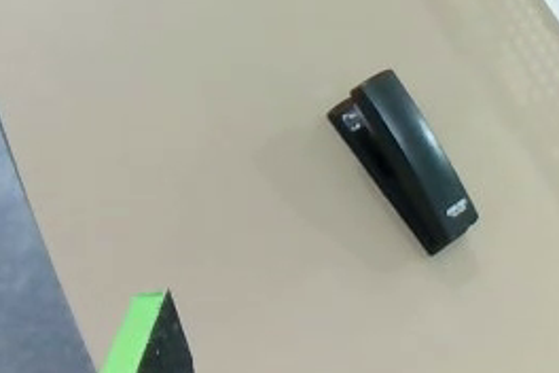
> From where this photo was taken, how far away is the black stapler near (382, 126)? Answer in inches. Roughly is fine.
Looks like 19 inches.
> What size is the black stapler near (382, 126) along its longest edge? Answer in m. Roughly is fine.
Roughly 0.11 metres at its longest.
